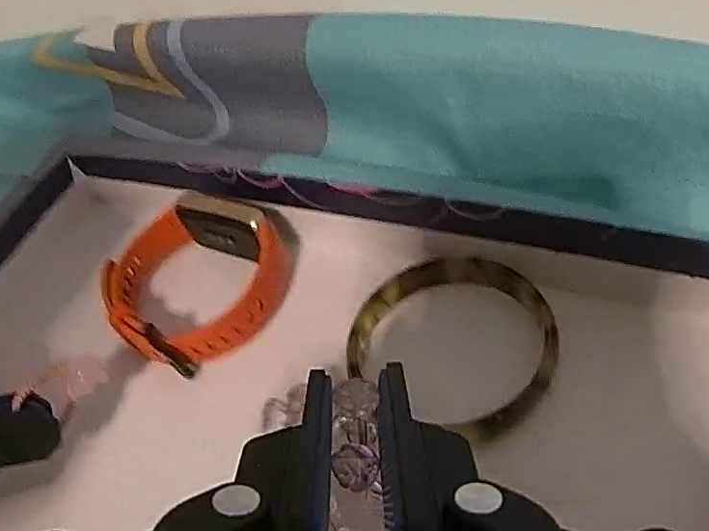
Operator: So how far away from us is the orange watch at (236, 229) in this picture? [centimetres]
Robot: roughly 20.3 cm
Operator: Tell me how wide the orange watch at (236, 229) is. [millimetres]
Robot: roughly 64 mm
